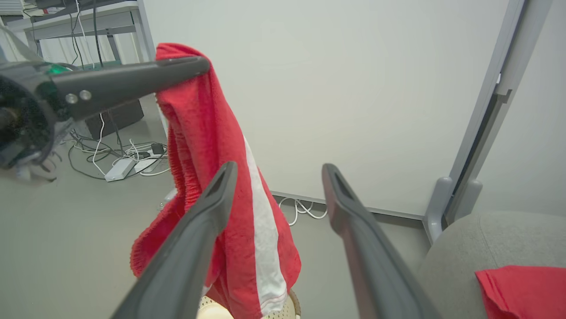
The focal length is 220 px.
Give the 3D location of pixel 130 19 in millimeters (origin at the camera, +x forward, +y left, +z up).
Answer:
(858, 619, 568)

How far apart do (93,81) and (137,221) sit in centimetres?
93.3

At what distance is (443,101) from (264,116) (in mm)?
503

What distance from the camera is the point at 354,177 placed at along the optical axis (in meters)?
0.718

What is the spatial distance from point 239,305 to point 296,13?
0.615 metres

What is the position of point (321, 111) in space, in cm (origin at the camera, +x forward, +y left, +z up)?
(64.6, -12.0, 13.9)

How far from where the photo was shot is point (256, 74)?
0.652 metres

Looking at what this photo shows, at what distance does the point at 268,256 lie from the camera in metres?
0.207

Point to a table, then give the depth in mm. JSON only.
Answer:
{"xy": [88, 13], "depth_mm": 797}

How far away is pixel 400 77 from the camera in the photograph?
1.776 ft

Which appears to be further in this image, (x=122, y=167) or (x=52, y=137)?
(x=122, y=167)

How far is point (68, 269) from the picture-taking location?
663 millimetres

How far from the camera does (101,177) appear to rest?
1.125 m

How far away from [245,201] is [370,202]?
0.673 metres

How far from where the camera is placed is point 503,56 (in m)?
0.456

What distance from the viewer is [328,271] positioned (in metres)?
0.641

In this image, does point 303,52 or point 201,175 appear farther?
point 303,52

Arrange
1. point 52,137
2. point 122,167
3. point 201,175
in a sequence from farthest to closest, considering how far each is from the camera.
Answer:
point 122,167 → point 201,175 → point 52,137
